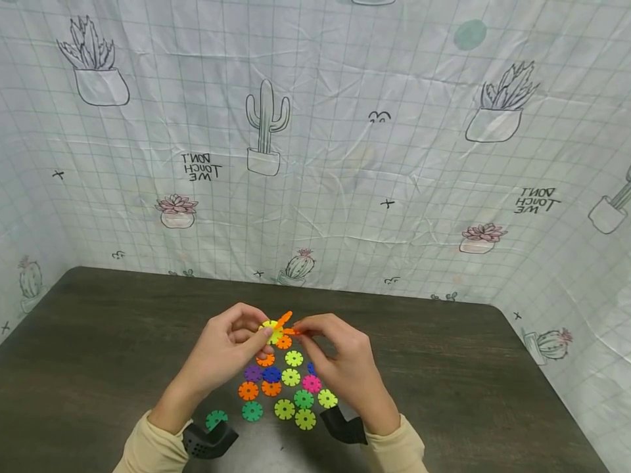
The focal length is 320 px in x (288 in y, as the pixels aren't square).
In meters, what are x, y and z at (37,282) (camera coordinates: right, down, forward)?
(-0.549, 0.101, 0.570)

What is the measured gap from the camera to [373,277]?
72.5 cm

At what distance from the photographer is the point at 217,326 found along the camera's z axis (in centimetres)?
36.8

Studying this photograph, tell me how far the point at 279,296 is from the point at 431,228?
352mm

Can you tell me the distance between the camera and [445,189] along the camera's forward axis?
59.4cm

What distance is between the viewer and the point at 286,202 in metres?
0.60

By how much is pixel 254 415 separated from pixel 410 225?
46.0 centimetres

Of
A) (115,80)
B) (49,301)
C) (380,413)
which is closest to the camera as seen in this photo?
(380,413)

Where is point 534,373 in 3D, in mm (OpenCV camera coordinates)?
(412, 290, 654)

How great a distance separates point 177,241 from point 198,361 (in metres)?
0.37

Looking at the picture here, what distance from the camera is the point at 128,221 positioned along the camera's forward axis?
604 mm

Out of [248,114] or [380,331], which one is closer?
[248,114]

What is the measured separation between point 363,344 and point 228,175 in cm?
38.9

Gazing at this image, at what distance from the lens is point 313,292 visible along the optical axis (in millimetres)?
735

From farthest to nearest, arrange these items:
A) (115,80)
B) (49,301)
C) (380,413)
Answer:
1. (49,301)
2. (115,80)
3. (380,413)

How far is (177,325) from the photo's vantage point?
1.949ft

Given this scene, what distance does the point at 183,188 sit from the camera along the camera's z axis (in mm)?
573

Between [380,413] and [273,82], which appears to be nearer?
[380,413]

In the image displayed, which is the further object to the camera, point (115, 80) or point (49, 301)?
point (49, 301)

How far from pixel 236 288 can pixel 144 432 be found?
0.41m

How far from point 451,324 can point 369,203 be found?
350mm

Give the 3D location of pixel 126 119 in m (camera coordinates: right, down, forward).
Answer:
(-0.304, -0.210, 0.479)

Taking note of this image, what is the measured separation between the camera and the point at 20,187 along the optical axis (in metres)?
0.48
